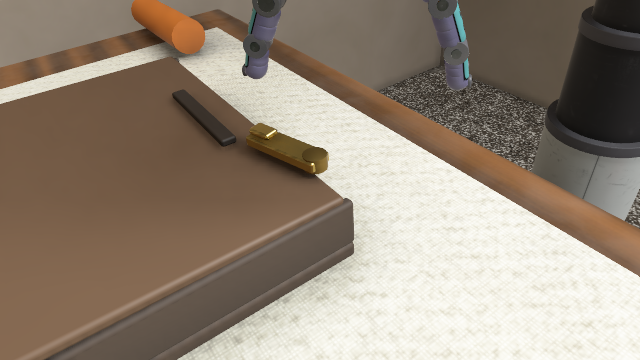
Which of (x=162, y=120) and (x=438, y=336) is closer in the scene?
(x=438, y=336)

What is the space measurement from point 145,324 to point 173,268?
1.16 inches

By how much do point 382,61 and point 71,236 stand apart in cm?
185.8

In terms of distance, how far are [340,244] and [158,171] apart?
13.1cm

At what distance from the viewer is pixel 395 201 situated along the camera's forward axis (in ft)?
1.110

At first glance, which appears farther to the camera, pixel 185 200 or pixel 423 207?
pixel 423 207

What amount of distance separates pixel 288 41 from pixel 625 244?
1.502m

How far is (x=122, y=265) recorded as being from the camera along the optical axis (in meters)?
0.237

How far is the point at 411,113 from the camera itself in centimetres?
44.4

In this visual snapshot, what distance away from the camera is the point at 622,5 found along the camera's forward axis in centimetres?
52.9

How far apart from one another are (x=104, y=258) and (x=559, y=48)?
184.1cm

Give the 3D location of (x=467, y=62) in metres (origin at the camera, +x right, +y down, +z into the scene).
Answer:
(0.066, -0.052, 0.201)

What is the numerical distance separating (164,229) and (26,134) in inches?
7.13

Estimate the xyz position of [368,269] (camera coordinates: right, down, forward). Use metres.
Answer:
(0.031, 0.057, 0.289)

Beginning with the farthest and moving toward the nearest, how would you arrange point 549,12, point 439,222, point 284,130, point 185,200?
point 549,12 → point 284,130 → point 439,222 → point 185,200

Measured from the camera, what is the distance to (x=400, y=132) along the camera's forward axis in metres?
0.419

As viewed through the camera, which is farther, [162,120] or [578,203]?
[162,120]

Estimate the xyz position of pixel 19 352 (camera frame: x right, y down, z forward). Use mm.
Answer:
(-132, 76, 199)

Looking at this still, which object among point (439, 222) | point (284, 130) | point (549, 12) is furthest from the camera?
point (549, 12)

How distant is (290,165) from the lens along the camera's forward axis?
300 mm

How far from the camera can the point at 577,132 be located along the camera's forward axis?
63.0 centimetres

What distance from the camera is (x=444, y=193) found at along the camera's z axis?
34.1cm

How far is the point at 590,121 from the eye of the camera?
0.609 metres
